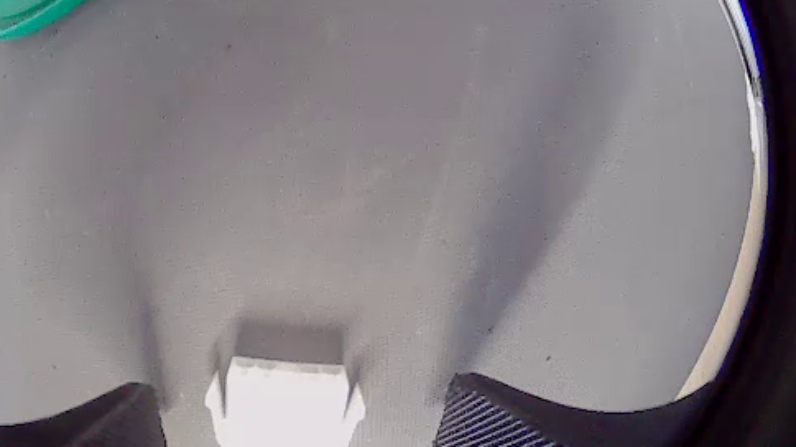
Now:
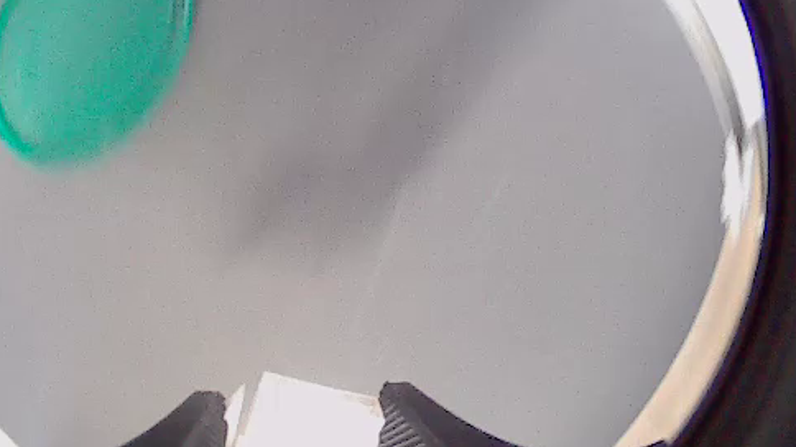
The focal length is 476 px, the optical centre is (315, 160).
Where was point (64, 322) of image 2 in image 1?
[7, 258]
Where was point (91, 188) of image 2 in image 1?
[49, 64]
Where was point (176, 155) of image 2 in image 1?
[161, 7]
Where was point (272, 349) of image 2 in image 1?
[286, 284]
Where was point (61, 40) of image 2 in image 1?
out of view
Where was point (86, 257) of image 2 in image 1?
[34, 159]
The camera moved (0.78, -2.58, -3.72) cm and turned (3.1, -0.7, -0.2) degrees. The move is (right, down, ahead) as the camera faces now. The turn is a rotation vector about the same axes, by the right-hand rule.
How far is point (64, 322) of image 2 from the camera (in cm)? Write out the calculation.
In image 1: (7, 258)
Lens distortion: too large to triangulate
Depth by eye ≈ 12.3 cm
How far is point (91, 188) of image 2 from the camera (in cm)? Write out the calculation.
In image 1: (49, 64)
Lens distortion: too large to triangulate
Depth by eye ≈ 12.5 cm
